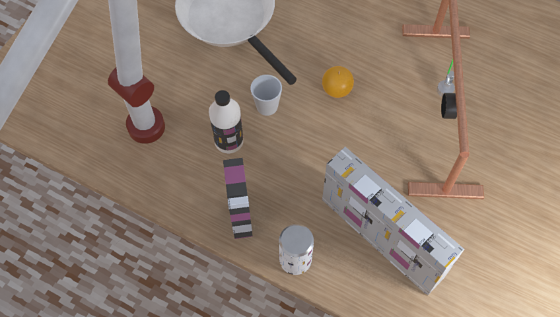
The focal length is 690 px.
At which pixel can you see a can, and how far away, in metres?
(296,249), 1.303 metres

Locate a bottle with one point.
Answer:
(226, 123)

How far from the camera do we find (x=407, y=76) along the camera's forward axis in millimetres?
1619

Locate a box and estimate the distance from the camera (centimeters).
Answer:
(238, 197), 128.5 centimeters

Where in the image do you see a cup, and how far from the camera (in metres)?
(266,92), 1.574 metres

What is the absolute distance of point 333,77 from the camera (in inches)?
60.73

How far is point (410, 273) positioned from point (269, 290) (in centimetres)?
96.1

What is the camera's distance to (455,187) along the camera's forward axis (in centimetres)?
147.8

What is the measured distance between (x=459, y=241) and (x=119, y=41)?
789 mm

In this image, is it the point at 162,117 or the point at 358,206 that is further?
the point at 162,117

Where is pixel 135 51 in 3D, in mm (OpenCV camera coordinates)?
(-271, -201, 1292)

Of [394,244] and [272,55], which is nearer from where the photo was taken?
[394,244]

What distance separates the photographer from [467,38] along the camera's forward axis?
5.455 feet

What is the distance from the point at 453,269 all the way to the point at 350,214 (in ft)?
0.777

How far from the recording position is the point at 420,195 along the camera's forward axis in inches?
58.09

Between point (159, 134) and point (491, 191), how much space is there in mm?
734

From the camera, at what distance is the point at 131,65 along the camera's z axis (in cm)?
131.6

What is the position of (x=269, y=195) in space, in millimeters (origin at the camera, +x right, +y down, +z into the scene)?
(-22, 79, 1486)

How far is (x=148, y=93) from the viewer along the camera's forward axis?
4.607 feet

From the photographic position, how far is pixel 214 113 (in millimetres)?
1407

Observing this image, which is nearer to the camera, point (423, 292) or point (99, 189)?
point (423, 292)
